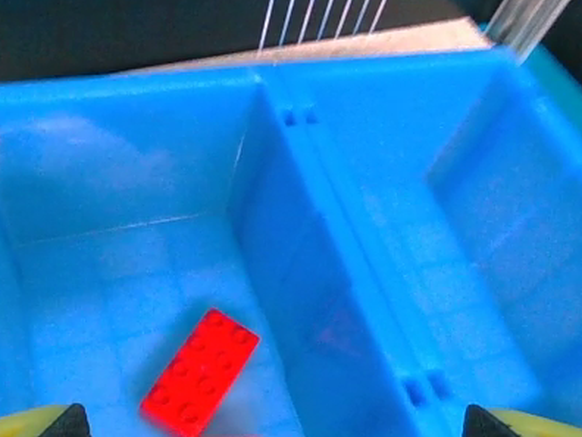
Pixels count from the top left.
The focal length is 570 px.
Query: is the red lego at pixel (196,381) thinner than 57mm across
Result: yes
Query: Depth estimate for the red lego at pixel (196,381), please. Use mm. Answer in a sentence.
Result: Relative to the camera, the red lego at pixel (196,381) sits at a depth of 282mm.
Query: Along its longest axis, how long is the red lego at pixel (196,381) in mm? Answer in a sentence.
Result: The longest measurement of the red lego at pixel (196,381) is around 62mm.
